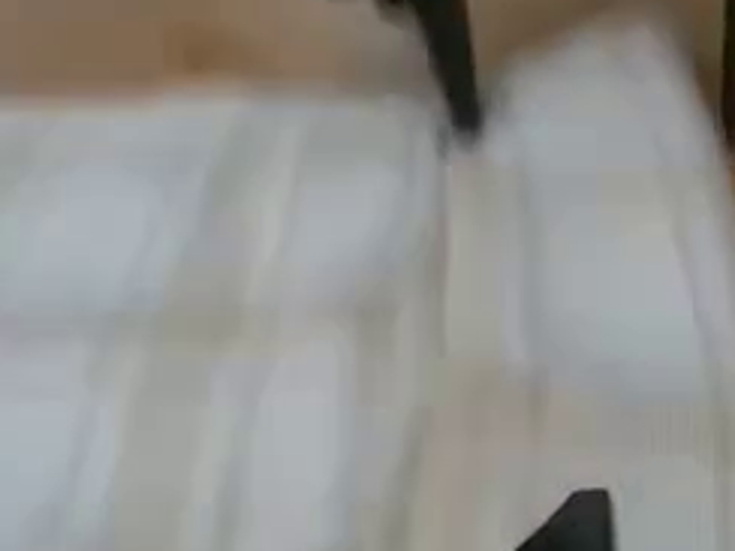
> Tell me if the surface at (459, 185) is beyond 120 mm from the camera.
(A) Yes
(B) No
A
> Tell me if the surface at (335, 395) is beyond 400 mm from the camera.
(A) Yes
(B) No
B
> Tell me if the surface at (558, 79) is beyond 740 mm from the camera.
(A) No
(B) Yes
A
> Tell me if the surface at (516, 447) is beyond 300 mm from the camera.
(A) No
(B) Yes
A
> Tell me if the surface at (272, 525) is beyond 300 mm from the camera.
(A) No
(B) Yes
A
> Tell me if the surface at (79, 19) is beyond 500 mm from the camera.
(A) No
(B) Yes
A
